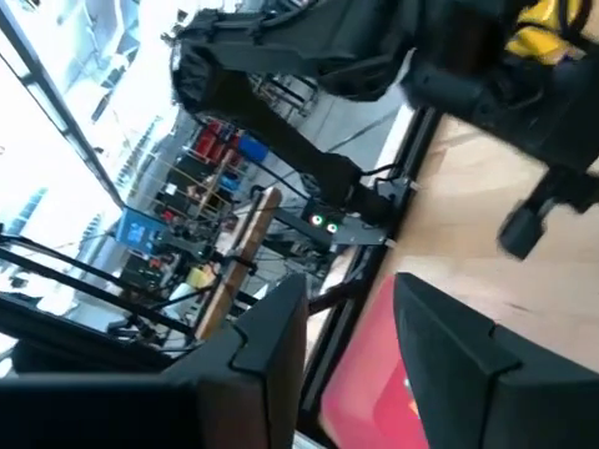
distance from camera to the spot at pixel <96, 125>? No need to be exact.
About 449 cm.
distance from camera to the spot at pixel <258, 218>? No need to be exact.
About 189 cm.
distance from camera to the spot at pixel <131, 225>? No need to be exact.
About 327 cm.
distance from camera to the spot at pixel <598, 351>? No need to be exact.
About 30 cm.
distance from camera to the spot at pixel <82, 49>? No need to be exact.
About 413 cm.
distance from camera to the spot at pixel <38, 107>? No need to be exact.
About 311 cm.
